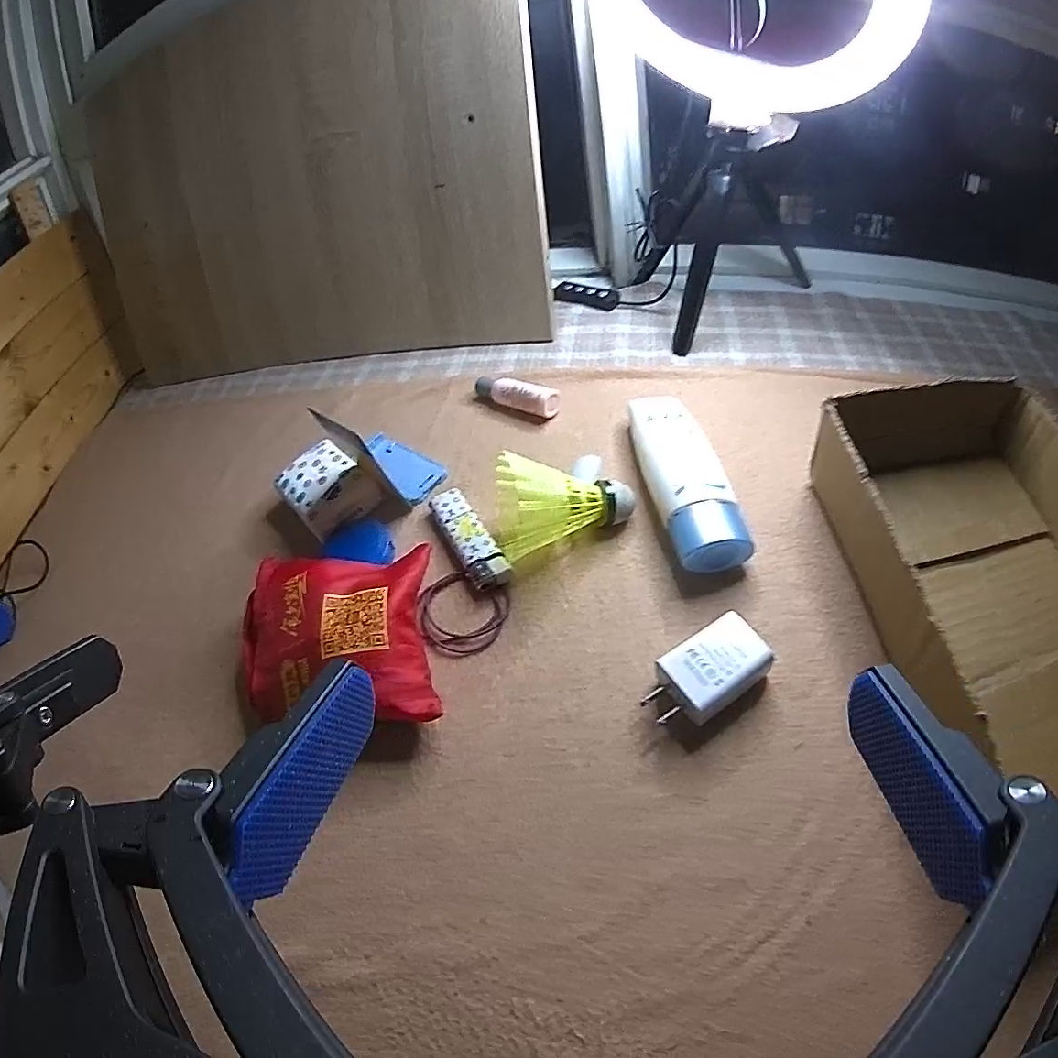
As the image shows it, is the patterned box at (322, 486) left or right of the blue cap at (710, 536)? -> left
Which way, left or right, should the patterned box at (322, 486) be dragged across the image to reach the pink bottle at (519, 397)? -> right
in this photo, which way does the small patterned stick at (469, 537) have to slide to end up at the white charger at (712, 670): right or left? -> right
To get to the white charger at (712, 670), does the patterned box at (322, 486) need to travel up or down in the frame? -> down
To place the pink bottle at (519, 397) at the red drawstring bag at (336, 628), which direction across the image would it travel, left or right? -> left
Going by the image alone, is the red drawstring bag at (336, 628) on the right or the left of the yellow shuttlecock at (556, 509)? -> left
